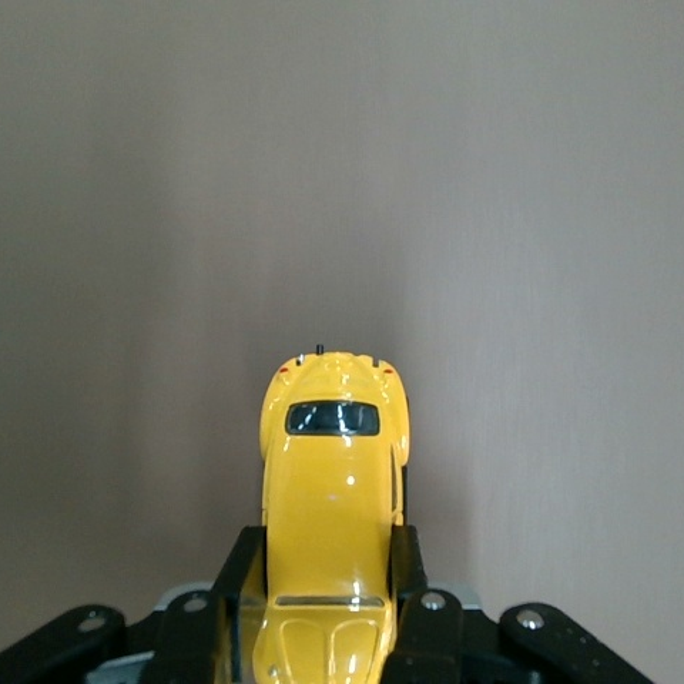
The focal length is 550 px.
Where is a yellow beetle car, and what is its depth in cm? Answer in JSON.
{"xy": [334, 421], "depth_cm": 14.9}
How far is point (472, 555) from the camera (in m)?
0.195
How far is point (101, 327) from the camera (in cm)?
20.7
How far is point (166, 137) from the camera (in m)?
0.209
